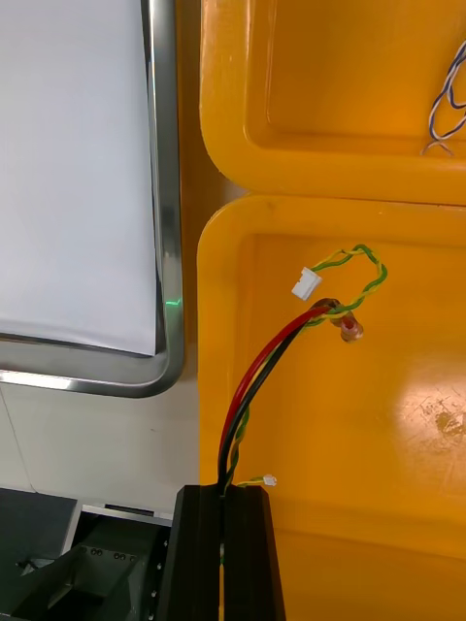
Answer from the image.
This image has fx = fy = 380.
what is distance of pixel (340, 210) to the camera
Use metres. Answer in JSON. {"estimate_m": 0.139}
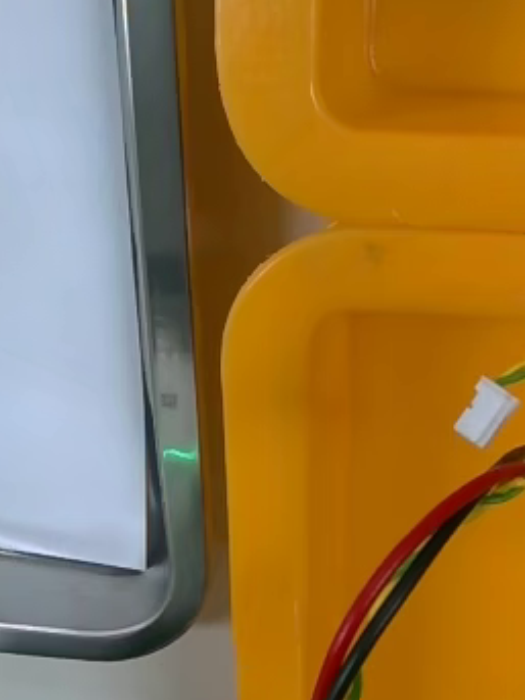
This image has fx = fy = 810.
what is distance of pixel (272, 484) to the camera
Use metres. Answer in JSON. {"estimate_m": 0.161}
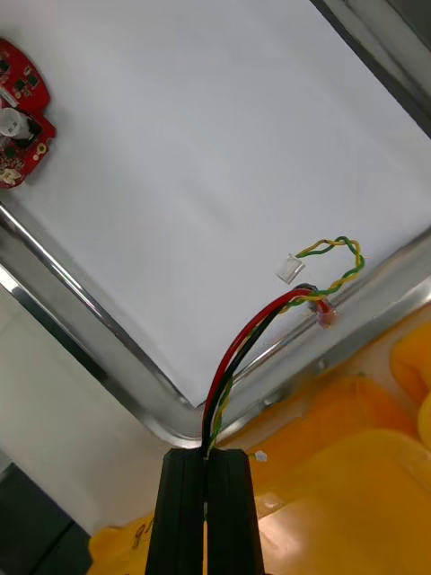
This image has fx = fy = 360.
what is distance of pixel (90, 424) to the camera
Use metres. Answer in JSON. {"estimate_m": 0.285}
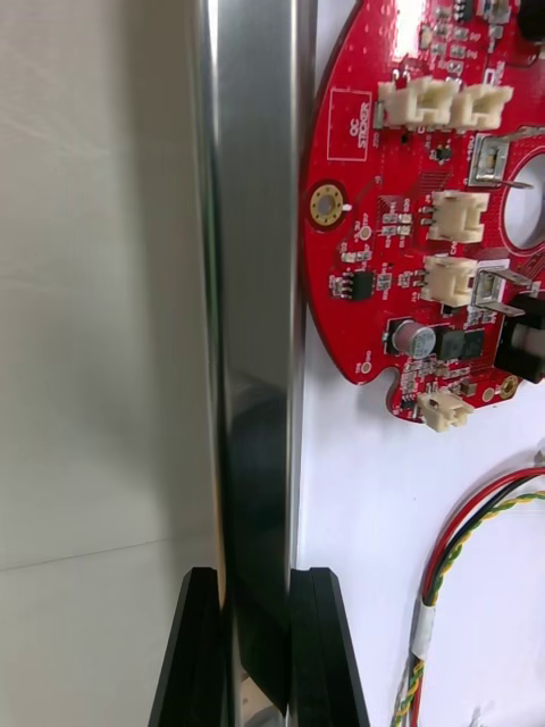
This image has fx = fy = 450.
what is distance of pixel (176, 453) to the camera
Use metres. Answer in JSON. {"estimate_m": 0.121}
